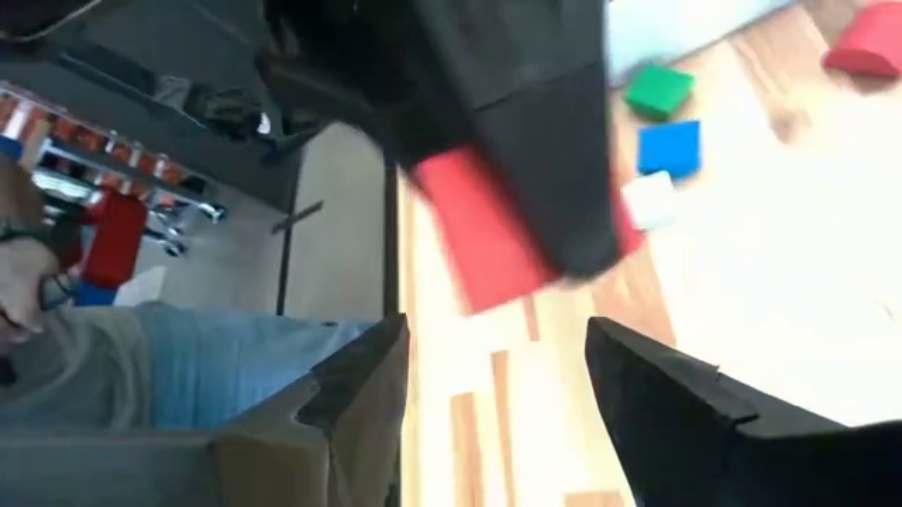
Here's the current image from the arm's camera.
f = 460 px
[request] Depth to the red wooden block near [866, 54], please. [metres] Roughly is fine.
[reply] About 0.25m
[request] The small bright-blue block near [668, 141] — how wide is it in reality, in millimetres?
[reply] About 37mm
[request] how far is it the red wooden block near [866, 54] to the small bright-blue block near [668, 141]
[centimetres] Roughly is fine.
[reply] About 10cm
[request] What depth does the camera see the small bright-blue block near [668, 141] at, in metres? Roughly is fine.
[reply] About 0.30m
